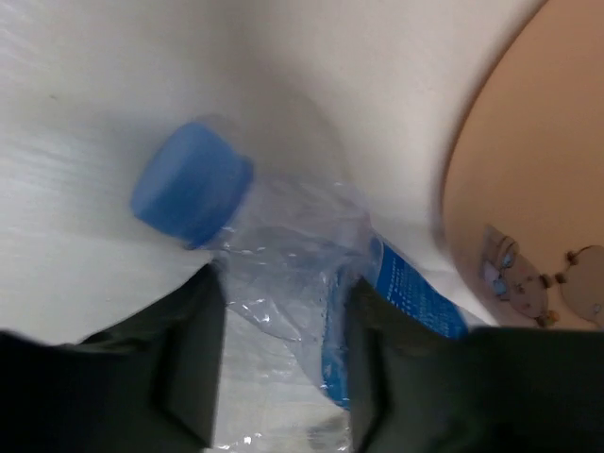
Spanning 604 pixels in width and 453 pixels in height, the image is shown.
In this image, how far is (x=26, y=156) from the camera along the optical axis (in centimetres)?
10.6

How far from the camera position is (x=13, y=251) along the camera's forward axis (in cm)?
12.1

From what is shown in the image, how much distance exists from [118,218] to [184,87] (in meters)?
0.051

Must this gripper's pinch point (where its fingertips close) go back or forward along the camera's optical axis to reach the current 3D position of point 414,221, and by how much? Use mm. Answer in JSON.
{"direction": "forward", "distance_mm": 41}

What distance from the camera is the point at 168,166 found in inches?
4.60

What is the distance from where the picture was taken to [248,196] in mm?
136

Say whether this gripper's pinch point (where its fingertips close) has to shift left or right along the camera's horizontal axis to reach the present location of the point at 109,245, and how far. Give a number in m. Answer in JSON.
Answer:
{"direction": "left", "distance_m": 0.063}

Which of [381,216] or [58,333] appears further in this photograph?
[381,216]

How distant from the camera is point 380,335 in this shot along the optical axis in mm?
77

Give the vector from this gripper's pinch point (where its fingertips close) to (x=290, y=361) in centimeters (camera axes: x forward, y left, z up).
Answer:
(7.5, 0.1, -6.3)

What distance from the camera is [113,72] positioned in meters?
0.102

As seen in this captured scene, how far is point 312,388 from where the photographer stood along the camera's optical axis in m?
0.257

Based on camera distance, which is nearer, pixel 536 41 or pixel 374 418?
pixel 374 418

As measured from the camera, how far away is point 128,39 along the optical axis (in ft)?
0.323

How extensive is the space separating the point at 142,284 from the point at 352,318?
0.295 feet

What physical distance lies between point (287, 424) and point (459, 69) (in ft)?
0.855

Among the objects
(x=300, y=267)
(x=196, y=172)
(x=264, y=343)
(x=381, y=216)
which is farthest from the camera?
(x=264, y=343)

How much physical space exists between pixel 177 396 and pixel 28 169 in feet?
0.265

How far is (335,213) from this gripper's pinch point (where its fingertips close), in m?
0.031

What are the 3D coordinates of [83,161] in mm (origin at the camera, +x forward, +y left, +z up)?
(113, 67, 21)

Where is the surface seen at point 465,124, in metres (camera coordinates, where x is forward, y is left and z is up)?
(0.152, -0.067, 0.044)

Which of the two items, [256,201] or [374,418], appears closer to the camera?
[374,418]

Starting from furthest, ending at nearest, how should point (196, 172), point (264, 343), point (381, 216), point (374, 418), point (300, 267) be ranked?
point (264, 343) > point (381, 216) > point (300, 267) > point (196, 172) > point (374, 418)

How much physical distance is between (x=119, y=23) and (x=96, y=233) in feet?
0.225

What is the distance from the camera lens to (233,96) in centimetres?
11.8

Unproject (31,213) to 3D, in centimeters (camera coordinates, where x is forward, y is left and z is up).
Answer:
(11.6, 8.5, 0.5)

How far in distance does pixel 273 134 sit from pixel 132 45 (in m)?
0.050
